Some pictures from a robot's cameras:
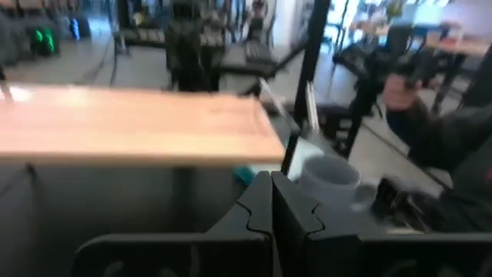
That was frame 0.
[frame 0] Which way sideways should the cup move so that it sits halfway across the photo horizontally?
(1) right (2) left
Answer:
(2) left
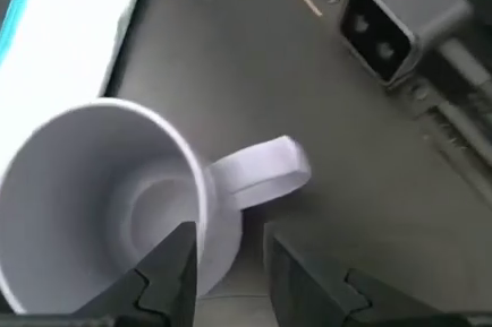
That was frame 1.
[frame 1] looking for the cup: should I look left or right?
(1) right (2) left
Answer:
(2) left
